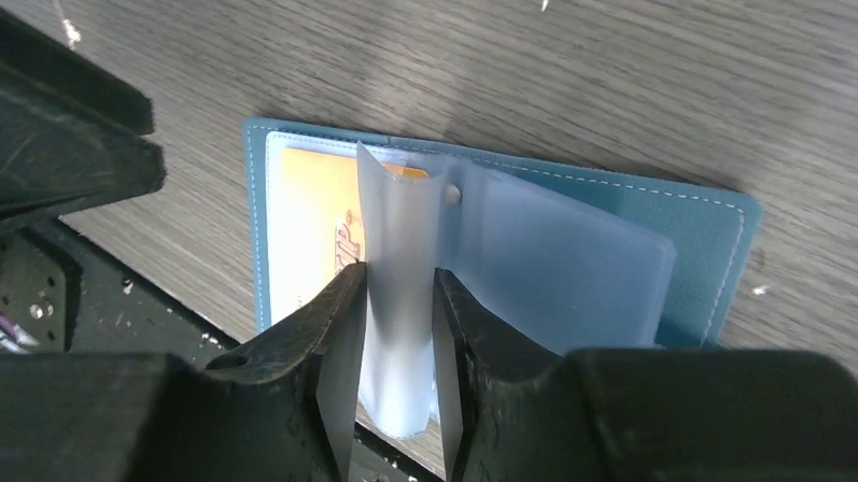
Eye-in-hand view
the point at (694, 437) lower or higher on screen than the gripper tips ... Lower.
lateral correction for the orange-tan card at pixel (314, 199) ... Left.
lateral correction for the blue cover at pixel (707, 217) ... Right.
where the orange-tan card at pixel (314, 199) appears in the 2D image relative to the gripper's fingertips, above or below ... Above.
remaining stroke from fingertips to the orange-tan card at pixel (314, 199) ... 29 millimeters.
